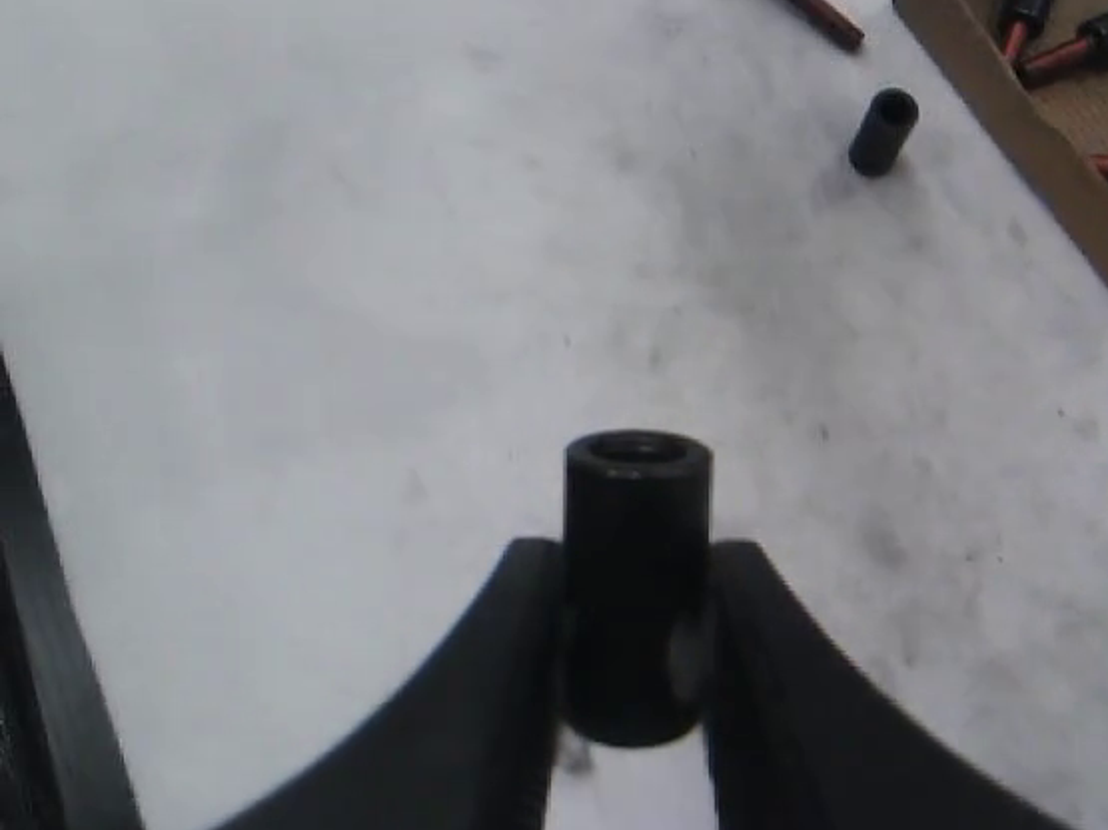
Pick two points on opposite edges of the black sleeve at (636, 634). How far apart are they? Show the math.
True size ≈ 3.6 cm
Endpoints: (636, 429), (636, 747)
Size in pixels = 747 − 429 = 318 px
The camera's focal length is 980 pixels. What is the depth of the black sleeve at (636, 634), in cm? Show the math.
Depth = focal length × true size / size in pixels = 980 × 3.6 / 318 = 11.1 cm
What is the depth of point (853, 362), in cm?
35.9
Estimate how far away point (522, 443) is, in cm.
34.7
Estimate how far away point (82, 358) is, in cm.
35.4
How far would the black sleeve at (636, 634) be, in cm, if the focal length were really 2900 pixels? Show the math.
Depth = focal length × true size / size in pixels = 2900 × 3.6 / 318 = 32.8 cm
